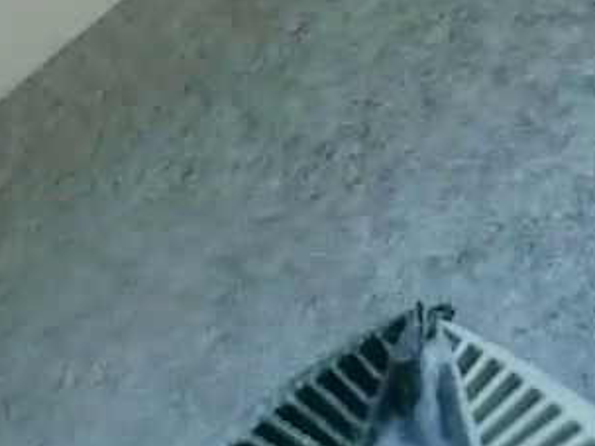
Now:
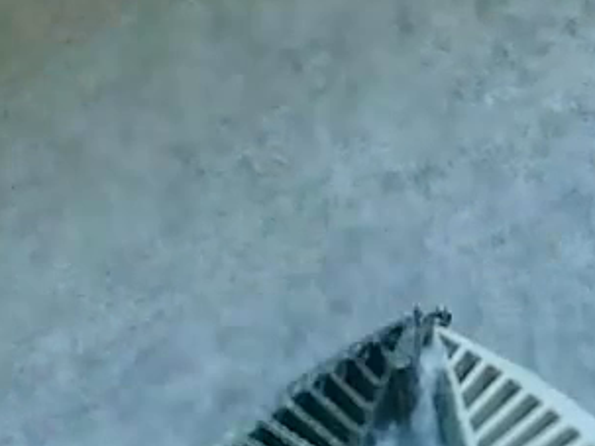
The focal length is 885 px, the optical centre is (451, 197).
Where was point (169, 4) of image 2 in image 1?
[200, 112]
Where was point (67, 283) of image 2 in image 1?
[138, 407]
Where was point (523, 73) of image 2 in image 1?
[550, 140]
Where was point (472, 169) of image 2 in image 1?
[511, 246]
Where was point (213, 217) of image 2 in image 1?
[266, 324]
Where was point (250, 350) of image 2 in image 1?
out of view
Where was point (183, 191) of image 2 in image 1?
[235, 301]
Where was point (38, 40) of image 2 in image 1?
[83, 163]
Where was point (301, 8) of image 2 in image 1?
[324, 100]
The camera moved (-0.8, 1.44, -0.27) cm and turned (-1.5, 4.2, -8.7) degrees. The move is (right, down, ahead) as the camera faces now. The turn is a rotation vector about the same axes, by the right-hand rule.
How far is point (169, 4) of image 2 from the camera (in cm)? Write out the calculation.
In image 1: (200, 112)
Lens distortion: small
Without the rotation = (200, 112) rotated by (1.5, -4.2, 8.7) degrees = (146, 43)
Disparity in y = 43 - 4 = 39 px
Pixels from centre = 43 - 197 = -154 px
Depth = (focal length · move down - pixels from centre · move ahead) / disparity = (885 · 1.44 - (-154) · (-0.27)) / 39 = (1274.4 - 41.58) / 39 = 1232.82 / 39 = 31.6 cm
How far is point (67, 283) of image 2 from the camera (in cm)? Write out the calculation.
In image 1: (138, 407)
Lens distortion: small
Without the rotation = (138, 407) rotated by (1.5, -4.2, 8.7) degrees = (38, 333)
Disparity in y = 333 - 283 = 50 px
Pixels from centre = 333 - 197 = 136 px
Depth = (focal length · move down - pixels from centre · move ahead) / disparity = (885 · 1.44 - 136 · (-0.27)) / 50 = (1274.4 - (-36.72)) / 50 = 1311.12 / 50 = 26.2 cm
